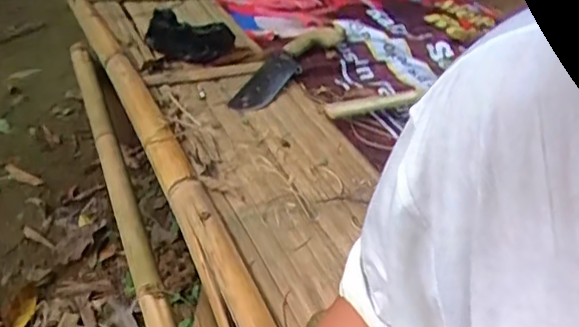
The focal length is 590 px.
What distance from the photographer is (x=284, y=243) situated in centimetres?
87.8

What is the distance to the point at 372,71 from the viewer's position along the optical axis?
1.432 m

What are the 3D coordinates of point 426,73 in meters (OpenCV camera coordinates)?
(0.335, -0.219, 1.441)

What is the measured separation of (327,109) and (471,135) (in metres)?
0.970

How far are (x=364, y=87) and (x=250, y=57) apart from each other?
0.945ft

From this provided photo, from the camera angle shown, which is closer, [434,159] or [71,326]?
[434,159]

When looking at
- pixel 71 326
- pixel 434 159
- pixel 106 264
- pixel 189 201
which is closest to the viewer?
pixel 434 159

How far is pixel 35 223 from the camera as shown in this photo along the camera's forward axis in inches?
61.95

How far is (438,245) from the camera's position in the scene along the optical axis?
0.906ft

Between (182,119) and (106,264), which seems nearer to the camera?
(182,119)

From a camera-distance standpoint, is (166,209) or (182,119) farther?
(166,209)

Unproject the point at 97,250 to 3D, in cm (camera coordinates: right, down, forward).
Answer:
(-47.9, 21.6, 146.9)

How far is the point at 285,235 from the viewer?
89.9 cm

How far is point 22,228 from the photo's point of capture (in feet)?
5.036

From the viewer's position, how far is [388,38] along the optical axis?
160.5 cm

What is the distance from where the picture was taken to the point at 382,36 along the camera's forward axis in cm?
162.6

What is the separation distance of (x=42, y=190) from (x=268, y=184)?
3.107 ft

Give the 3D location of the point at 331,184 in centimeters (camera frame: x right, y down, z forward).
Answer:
(7.3, 3.6, 103.0)

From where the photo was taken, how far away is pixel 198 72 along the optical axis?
1.328 metres

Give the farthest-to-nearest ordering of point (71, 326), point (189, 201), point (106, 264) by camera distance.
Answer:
point (106, 264) > point (71, 326) > point (189, 201)

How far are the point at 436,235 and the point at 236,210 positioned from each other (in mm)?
670

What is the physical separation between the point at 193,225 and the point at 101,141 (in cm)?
53.3

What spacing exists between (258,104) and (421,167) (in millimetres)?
991
